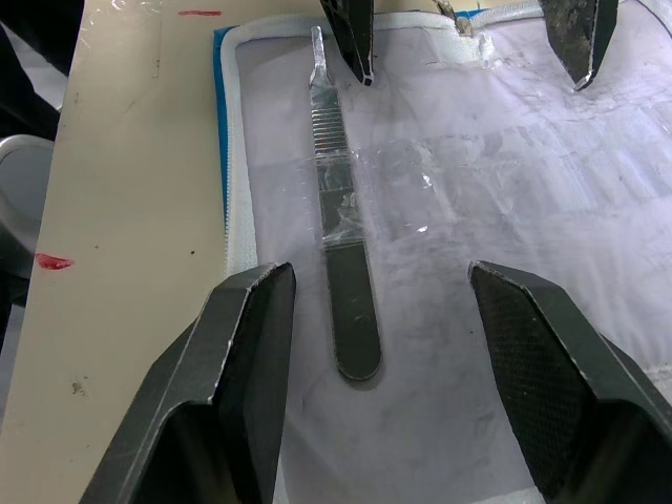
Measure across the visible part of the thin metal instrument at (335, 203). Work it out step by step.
Physical size ≈ 1.0 cm
Edges: (321, 205), (356, 201)
Apparent size = √((356 − 321)² + (205 − 201)²) = 35 px
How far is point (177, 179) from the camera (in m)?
0.123
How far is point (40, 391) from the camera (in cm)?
9.6
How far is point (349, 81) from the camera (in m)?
0.141
